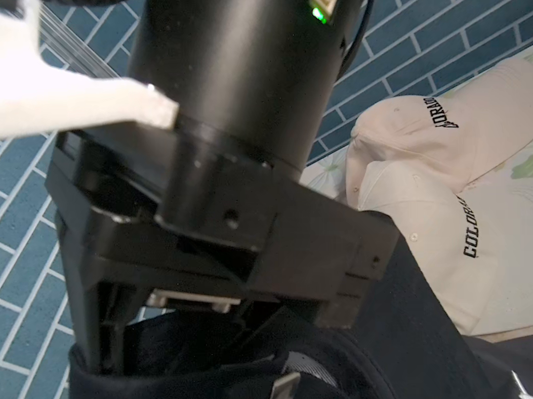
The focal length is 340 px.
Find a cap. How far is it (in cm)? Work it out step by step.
Location: (465, 131)
Endpoints: (433, 97), (463, 188)
Size in the image = sqrt((463 - 433)**2 + (188 - 97)**2) = 96 px
True size ~ 13.4 cm
Depth = focal length * true size / size in the image = 340 * 13.4 / 96 = 47.5 cm
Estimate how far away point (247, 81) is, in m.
0.081
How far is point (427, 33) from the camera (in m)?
0.561
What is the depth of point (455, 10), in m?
0.531
